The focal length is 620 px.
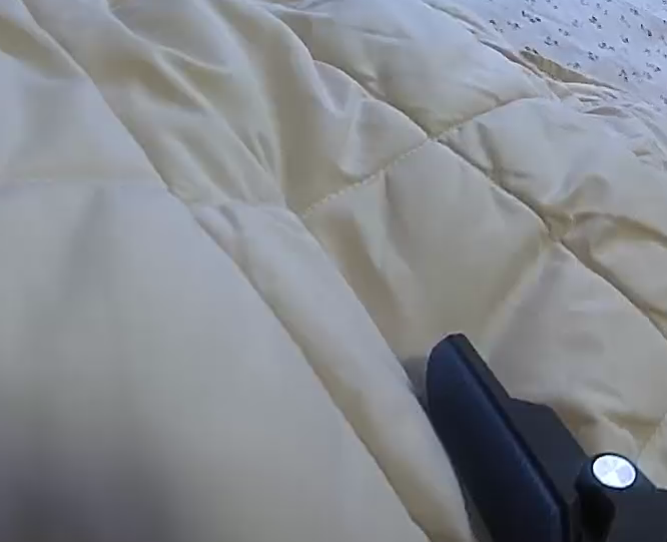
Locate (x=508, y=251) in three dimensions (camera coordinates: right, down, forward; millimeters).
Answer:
(44, -4, 152)

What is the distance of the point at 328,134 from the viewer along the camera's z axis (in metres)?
0.159

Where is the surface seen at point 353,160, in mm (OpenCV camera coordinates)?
(5, -28, 157)

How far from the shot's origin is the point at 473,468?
9.5 cm

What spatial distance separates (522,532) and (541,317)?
7.1 centimetres

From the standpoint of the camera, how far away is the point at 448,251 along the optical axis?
14.9 cm

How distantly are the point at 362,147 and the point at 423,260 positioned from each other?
36mm

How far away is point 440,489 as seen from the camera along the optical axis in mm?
92

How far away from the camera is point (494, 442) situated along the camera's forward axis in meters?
0.093

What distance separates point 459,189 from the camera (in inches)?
6.29

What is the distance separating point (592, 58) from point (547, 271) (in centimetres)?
38.1

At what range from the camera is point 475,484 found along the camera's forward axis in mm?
93

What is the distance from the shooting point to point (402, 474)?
0.092m

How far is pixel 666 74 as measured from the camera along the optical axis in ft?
1.664

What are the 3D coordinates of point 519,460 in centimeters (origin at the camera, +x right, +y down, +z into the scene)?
(2.9, 2.8, 8.7)
